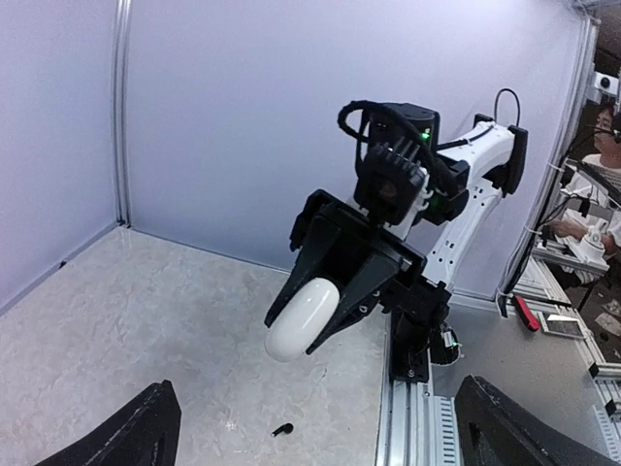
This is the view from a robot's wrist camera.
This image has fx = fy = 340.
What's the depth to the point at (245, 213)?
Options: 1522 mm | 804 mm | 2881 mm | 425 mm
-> 804 mm
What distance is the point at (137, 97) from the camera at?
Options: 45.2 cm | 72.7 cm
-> 72.7 cm
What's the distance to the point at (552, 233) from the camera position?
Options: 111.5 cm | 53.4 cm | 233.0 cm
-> 111.5 cm
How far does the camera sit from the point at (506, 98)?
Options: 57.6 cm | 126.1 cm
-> 57.6 cm
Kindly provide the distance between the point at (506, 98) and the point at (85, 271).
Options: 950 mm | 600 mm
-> 950 mm
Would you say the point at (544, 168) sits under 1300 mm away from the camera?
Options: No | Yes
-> Yes
